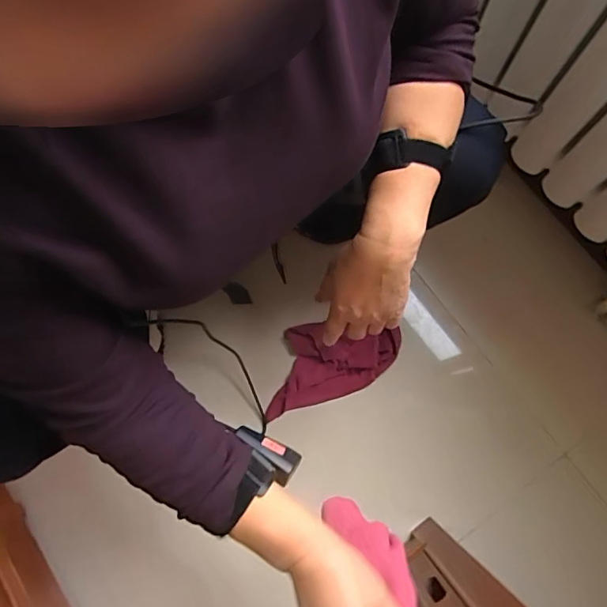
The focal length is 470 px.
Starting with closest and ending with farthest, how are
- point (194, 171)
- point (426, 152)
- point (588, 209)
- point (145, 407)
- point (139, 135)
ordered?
point (139, 135), point (194, 171), point (145, 407), point (426, 152), point (588, 209)

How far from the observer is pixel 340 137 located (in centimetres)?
31.7

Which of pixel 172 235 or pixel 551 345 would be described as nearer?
pixel 172 235

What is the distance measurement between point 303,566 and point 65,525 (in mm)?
561

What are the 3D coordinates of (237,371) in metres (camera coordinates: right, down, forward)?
(-0.108, 0.111, 0.765)

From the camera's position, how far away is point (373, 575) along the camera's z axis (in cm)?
40.3

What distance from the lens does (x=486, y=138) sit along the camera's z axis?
0.460 meters

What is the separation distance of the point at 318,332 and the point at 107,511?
1.657 feet

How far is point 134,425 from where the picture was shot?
361mm

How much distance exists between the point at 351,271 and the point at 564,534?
0.602 metres

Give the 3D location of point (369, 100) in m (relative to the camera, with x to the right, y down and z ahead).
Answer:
(0.046, -0.141, 0.325)

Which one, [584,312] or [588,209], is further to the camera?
[584,312]

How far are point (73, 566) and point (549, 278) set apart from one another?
92.6 centimetres

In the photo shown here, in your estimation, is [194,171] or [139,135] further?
[194,171]

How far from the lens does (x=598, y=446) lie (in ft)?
2.466

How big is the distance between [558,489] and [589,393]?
0.165 metres

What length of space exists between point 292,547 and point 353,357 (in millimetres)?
384

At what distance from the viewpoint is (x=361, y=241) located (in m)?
0.426

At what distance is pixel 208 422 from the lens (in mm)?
421

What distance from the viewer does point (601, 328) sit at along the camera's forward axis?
2.599ft

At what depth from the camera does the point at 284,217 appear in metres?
0.344

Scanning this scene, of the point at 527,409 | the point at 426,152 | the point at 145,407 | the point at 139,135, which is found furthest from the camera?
the point at 527,409

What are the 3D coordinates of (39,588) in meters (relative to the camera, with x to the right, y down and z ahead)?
(-0.375, 0.404, 0.663)
